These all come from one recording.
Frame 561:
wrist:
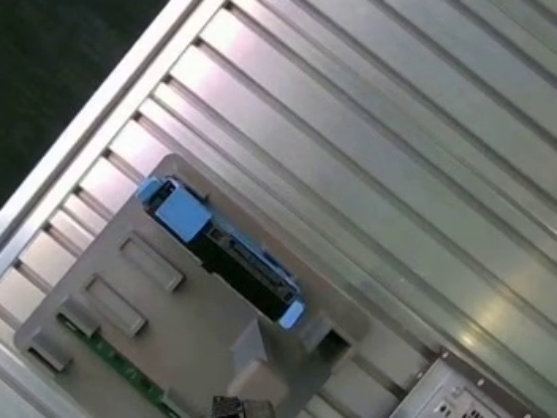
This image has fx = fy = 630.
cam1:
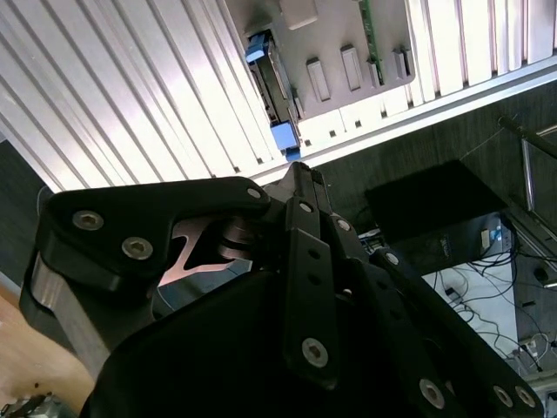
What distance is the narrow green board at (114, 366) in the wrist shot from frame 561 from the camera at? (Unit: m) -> 0.482 m
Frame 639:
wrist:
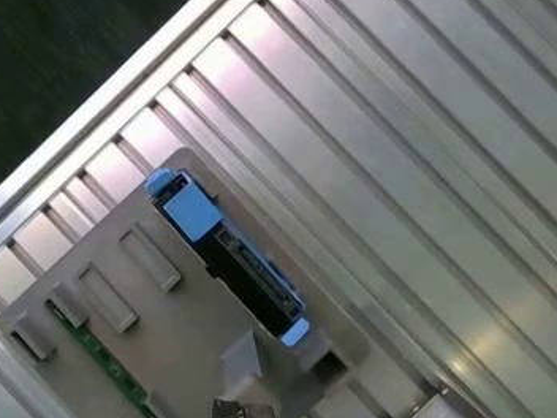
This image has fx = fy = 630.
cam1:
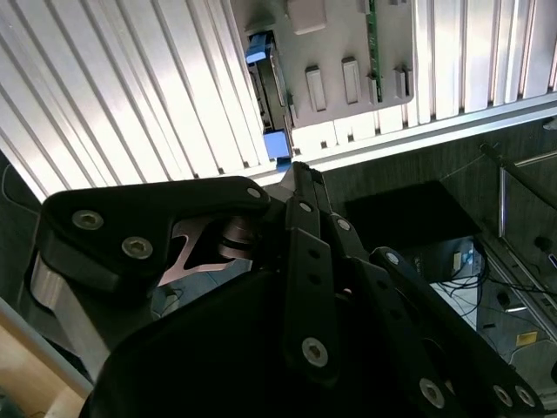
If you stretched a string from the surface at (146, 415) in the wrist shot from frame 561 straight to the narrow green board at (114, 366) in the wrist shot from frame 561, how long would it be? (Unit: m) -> 0.056 m
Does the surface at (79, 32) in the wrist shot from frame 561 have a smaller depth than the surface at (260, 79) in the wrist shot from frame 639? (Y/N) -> N
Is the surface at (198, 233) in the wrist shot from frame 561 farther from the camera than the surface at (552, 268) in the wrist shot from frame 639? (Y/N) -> N
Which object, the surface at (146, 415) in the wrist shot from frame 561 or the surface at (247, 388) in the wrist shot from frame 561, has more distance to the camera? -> the surface at (146, 415) in the wrist shot from frame 561
